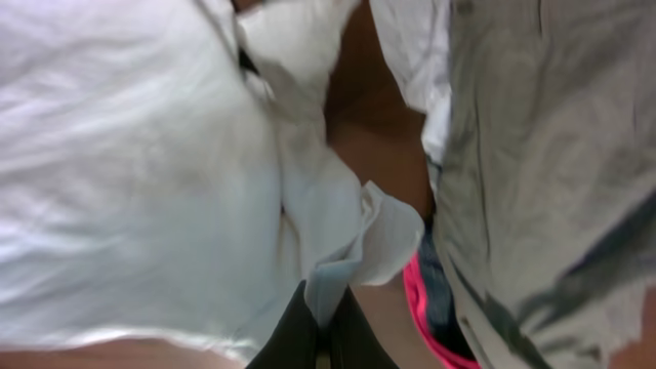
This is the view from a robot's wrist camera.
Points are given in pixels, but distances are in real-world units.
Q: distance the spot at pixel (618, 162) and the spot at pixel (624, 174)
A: approx. 1.5 centimeters
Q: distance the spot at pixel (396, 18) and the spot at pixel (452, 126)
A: approx. 13.7 centimeters
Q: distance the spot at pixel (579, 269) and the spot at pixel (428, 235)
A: approx. 16.6 centimeters
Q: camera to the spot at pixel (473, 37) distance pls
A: approx. 34.4 centimeters
